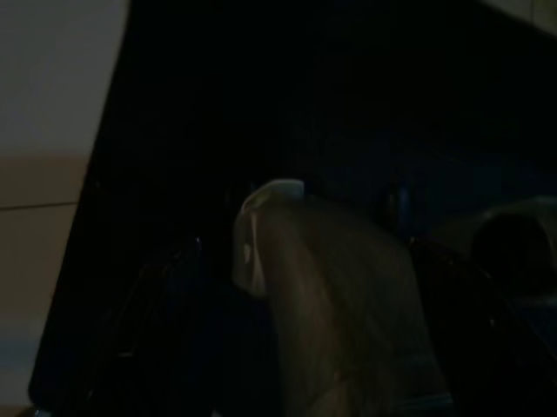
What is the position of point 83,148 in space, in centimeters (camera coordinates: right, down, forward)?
(-30.3, -9.3, 53.1)

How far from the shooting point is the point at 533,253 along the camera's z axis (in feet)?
1.002

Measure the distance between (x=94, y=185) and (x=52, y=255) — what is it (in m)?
0.123

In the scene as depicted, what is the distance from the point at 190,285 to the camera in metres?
0.097

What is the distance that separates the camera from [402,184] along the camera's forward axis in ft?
2.130

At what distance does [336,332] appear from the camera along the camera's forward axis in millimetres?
102

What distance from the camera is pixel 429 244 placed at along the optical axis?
0.340 ft

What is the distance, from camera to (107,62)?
525mm

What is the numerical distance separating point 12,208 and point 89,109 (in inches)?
7.29

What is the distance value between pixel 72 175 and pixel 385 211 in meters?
0.530

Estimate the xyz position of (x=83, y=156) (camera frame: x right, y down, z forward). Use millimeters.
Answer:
(-300, -80, 525)

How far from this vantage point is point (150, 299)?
0.260 feet

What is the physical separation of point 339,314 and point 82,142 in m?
0.549

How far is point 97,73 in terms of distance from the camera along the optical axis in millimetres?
523

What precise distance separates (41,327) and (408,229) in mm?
643

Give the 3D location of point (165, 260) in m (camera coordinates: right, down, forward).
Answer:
(-0.030, 0.014, 0.092)

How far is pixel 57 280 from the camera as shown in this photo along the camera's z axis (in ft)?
1.730
